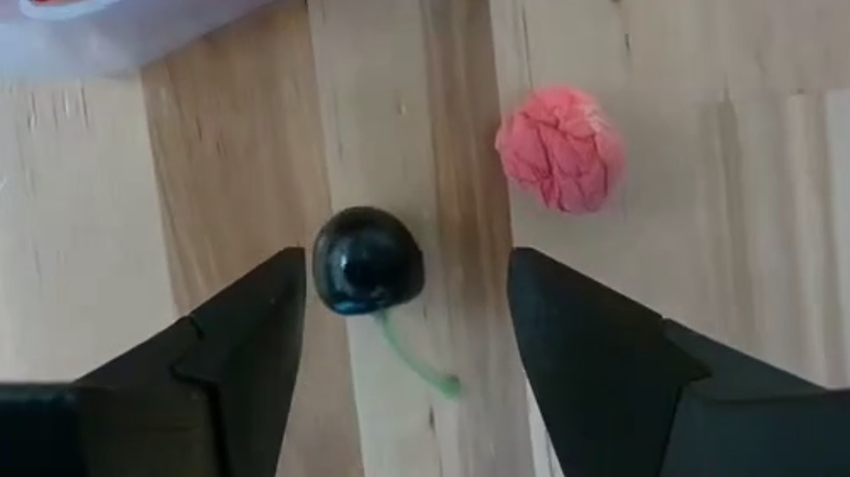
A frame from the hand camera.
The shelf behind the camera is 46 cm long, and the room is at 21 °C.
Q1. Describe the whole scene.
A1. A dark, shiny, cherry-like object with a green stem lies on a pale wooden surface, between two black gripper fingers. A pink crumpled ball sits further up and to the right. Part of a translucent container shows in the top left corner.

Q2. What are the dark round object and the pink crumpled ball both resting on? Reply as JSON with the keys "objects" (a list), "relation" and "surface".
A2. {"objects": ["dark round object", "pink crumpled ball"], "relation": "on", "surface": "wooden surface"}

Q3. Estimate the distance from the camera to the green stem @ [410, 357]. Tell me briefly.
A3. About 5.4 inches from the camera.

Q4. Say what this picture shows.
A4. The picture shows a gripper's view of a dark cherry-like object and a pink crumpled ball on a wooden surface, with part of a container at the edge.

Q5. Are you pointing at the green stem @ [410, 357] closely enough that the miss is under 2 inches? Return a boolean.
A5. true

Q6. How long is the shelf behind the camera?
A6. The shelf is 46 cm long.

